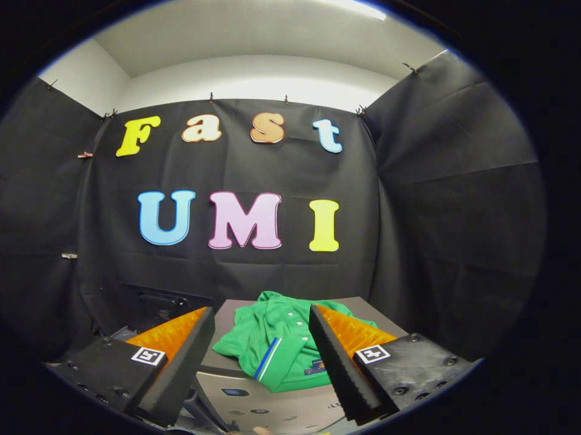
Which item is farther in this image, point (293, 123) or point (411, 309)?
point (293, 123)

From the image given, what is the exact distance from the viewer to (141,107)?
91.2cm

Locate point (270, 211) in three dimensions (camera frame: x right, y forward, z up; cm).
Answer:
(-9.9, 100.4, 3.7)

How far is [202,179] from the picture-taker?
95.3 cm

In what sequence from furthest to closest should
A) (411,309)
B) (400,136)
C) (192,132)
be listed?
(192,132) > (400,136) > (411,309)

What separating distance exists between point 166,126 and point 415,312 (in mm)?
1873

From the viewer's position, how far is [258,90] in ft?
3.667

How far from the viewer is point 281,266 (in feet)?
3.166

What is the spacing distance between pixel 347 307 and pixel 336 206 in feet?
2.282

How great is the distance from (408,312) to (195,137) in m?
1.620

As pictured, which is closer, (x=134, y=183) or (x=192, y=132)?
(x=134, y=183)

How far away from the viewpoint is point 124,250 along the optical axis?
0.780 metres

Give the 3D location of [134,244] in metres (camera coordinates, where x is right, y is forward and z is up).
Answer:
(-0.822, 0.804, -0.158)

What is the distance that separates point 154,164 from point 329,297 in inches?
51.17

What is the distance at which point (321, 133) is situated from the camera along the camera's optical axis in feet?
3.653

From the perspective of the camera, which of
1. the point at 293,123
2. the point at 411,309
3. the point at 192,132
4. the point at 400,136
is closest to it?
the point at 411,309

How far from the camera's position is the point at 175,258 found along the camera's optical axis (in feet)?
2.810

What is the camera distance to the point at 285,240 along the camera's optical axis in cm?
99.1

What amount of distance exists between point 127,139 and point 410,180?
1694 mm

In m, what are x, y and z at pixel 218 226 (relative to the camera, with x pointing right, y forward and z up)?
(-0.354, 0.936, -0.052)

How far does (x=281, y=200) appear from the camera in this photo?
1.022 meters

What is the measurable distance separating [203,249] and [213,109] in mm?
1003

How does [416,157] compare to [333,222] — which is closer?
[416,157]
